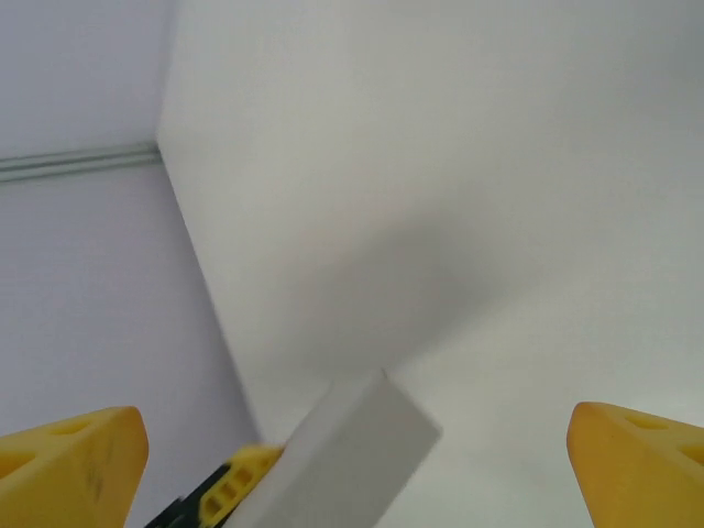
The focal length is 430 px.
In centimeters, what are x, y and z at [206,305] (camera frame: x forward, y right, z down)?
(83.5, -28.8, 8.2)

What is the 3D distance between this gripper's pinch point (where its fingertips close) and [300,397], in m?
0.460

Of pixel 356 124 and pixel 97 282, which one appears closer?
pixel 356 124

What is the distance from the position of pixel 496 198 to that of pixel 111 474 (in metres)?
0.201

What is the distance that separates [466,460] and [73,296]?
2.340ft

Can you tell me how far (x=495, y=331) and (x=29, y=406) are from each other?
0.759 metres

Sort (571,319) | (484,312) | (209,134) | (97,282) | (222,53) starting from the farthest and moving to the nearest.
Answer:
(97,282) > (209,134) > (222,53) > (484,312) > (571,319)

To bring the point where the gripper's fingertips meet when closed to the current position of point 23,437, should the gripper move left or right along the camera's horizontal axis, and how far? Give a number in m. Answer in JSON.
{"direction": "left", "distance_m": 0.061}

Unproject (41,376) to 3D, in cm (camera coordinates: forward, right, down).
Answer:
(69.1, -50.9, 18.5)

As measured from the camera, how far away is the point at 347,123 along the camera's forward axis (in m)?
0.310

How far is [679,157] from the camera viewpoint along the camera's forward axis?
155mm

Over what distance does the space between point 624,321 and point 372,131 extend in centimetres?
18.7

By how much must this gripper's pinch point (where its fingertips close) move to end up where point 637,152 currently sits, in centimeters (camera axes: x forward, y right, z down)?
(7.2, 10.9, -7.9)

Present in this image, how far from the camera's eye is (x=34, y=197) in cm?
73.2

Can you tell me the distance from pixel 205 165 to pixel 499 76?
48.0 cm

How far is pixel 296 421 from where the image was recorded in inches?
22.31

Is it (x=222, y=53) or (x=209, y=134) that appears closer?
(x=222, y=53)

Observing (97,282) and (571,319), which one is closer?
(571,319)

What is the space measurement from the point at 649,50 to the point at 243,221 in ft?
1.472

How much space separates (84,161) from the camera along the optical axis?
769 mm

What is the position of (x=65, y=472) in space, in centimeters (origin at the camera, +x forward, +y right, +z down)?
(7.0, -4.8, 3.5)

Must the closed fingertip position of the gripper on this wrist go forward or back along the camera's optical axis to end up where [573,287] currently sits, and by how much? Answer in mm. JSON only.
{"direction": "forward", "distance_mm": 109}

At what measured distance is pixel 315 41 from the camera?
0.315 m

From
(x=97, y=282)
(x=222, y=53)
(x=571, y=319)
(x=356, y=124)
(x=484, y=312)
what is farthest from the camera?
(x=97, y=282)

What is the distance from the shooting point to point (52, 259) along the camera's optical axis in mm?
728

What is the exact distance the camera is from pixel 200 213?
0.670m

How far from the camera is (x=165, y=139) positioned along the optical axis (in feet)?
2.372
